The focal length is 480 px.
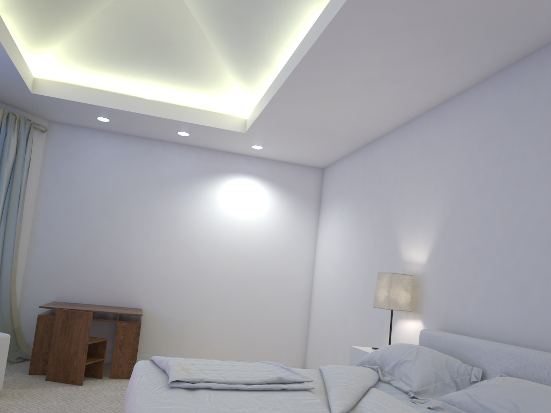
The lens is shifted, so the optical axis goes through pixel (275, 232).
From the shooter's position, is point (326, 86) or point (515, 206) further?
point (326, 86)

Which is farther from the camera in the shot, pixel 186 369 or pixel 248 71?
pixel 248 71

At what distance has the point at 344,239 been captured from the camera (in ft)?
16.6

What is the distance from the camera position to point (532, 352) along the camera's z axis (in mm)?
2315

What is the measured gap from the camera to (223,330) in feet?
17.9

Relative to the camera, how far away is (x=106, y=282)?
5.15 metres

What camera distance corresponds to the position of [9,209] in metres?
4.67

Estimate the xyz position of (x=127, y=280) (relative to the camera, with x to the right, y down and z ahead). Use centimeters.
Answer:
(-162, 53, 521)

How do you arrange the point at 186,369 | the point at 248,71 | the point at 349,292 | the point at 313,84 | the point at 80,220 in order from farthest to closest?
the point at 80,220 → the point at 349,292 → the point at 248,71 → the point at 313,84 → the point at 186,369

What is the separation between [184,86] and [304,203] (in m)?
2.03

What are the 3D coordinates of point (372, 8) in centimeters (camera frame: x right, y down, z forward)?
(51, -118, 252)

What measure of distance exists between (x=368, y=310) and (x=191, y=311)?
2081mm

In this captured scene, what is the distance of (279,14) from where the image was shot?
333 cm

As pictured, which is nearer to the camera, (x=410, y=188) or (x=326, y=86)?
(x=326, y=86)

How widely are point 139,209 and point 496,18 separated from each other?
3975mm

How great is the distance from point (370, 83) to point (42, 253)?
12.3 feet

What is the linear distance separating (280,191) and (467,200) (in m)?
2.88

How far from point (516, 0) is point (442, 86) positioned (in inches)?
39.9

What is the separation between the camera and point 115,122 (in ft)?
16.2

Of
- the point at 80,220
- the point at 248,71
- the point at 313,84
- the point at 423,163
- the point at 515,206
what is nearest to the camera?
the point at 515,206

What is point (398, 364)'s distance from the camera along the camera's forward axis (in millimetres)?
2802

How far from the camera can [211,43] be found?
428 centimetres

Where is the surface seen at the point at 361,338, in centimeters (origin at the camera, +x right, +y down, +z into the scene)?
(79, 98, 438)
